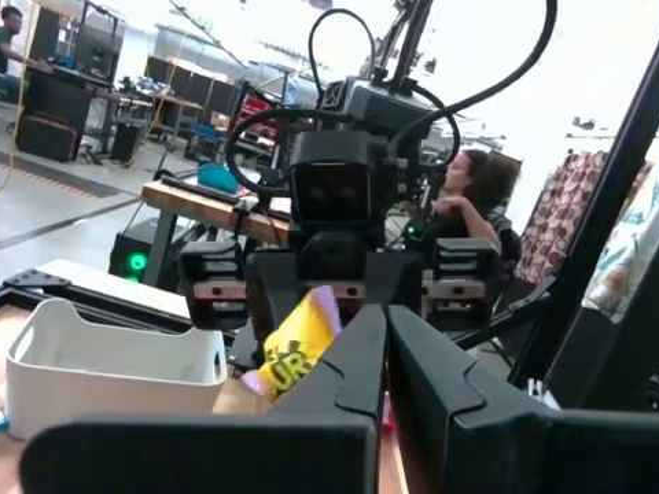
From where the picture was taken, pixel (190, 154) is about 5.39 m away.
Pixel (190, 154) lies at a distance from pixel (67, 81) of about 1.40 m.
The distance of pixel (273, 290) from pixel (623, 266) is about 2.81 m.
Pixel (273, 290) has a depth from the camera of 0.24 m.
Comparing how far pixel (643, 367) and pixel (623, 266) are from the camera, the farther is pixel (623, 266).
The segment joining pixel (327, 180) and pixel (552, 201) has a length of 3.89 m.
